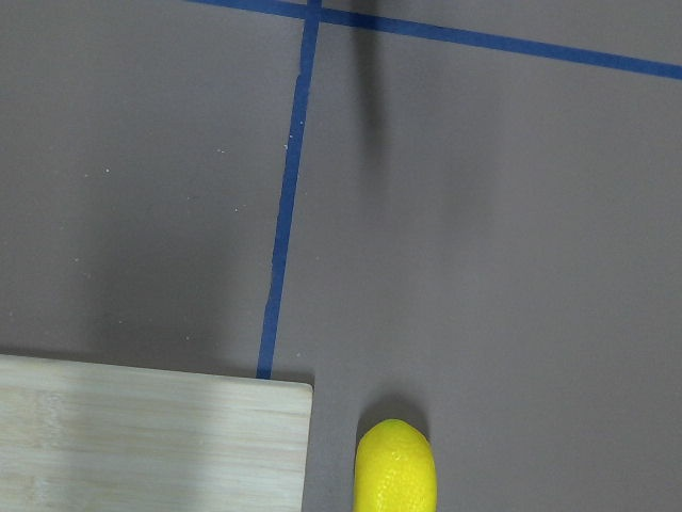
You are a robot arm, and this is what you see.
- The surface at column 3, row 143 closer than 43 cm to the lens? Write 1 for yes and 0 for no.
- 1
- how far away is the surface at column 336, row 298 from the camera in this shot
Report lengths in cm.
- About 34.8 cm from the camera.
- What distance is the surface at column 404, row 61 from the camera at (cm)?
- Around 34.9 cm.
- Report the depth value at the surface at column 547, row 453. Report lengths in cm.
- Around 35.7 cm.
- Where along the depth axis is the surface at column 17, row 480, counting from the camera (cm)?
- Roughly 32.3 cm from the viewpoint.
